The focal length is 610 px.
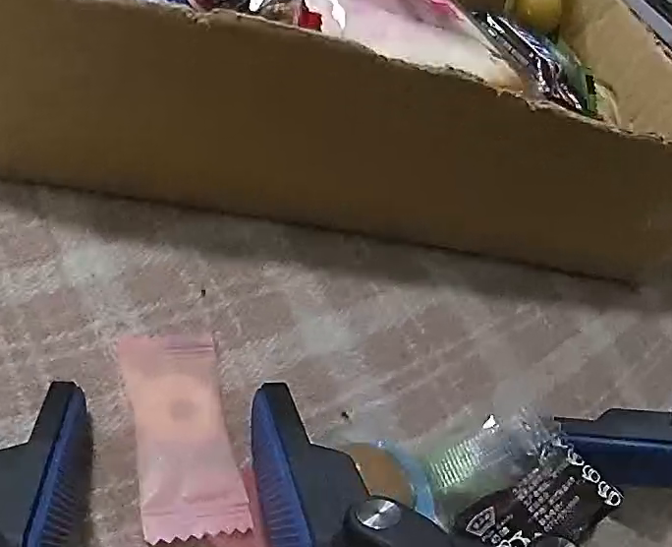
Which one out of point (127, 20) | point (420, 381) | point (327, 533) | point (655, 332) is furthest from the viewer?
point (655, 332)

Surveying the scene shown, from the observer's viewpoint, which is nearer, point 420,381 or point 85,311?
point 85,311

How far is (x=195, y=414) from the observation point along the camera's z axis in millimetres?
124

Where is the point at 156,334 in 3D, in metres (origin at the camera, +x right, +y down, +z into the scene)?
(-0.042, 0.014, 0.138)

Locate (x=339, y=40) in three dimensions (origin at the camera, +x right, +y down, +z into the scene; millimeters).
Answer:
(2, -47, 119)

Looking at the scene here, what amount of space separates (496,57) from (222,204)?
0.348 ft

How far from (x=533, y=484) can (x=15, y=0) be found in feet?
0.487

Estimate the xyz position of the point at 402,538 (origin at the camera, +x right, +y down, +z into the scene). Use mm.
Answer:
(11, 37, 80)

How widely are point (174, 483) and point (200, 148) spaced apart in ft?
0.256

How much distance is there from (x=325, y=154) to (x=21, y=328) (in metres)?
0.084

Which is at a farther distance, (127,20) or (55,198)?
(55,198)

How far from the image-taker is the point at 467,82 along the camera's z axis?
0.424 ft

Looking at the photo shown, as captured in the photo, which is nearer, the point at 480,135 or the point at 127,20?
the point at 127,20

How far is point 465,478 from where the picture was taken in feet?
0.424

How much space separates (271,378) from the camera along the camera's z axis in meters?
0.143

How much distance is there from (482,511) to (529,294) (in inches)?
3.58

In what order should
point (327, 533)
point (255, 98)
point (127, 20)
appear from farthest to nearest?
point (255, 98) → point (127, 20) → point (327, 533)

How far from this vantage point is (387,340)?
16.3 centimetres

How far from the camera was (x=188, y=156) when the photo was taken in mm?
144

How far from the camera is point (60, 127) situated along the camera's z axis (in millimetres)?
130

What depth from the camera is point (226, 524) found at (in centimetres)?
11.3

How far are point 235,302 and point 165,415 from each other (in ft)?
0.129

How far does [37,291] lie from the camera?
0.433ft
